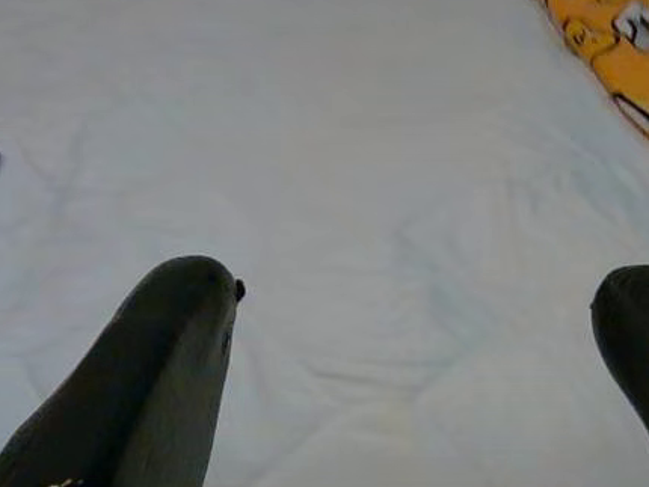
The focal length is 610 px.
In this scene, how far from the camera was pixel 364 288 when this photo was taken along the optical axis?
0.349m

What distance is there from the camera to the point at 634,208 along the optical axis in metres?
0.412

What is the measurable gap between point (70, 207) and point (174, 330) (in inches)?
13.94

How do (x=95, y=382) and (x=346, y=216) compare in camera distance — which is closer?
(x=95, y=382)

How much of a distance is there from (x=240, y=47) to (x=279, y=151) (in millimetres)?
201

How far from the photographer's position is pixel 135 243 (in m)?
0.375

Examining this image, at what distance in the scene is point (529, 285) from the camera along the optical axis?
1.156ft

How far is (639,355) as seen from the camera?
3.39 inches

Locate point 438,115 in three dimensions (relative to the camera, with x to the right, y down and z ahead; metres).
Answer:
(0.097, -0.109, 0.513)

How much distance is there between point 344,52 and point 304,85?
8.9 centimetres

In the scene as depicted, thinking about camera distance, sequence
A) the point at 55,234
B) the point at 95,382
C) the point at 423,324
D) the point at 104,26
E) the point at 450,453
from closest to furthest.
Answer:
1. the point at 95,382
2. the point at 450,453
3. the point at 423,324
4. the point at 55,234
5. the point at 104,26

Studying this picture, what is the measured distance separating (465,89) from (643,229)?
225mm

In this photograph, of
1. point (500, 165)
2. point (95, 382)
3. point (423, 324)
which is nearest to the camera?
point (95, 382)

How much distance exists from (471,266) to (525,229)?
56 millimetres

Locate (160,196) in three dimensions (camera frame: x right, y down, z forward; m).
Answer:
(-0.106, -0.030, 0.411)

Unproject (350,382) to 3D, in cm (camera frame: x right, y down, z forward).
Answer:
(1.3, 6.8, 30.1)

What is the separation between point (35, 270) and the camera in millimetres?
356

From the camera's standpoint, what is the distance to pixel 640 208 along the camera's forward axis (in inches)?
16.24

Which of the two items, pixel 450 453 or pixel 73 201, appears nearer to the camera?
pixel 450 453

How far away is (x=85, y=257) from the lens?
0.364 m

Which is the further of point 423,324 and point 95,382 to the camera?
point 423,324

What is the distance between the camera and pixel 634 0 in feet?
2.444

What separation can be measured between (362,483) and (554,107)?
395 mm
